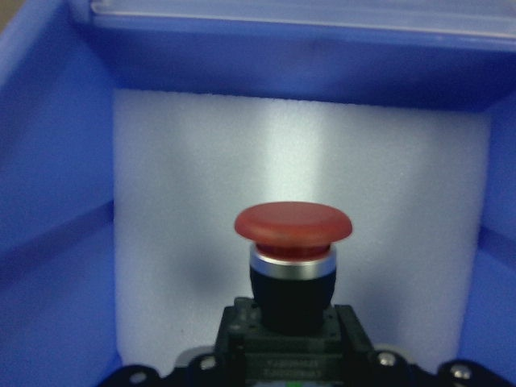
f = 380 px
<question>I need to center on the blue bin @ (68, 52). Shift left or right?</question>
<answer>left</answer>
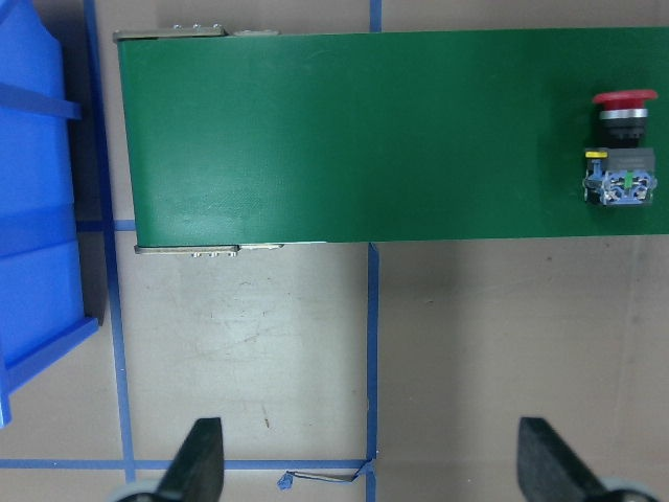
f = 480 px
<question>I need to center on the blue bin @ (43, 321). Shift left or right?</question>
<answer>left</answer>
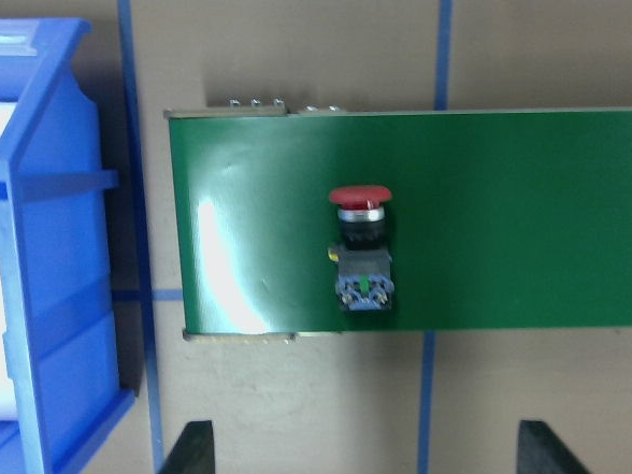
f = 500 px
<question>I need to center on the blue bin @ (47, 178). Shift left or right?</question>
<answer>left</answer>
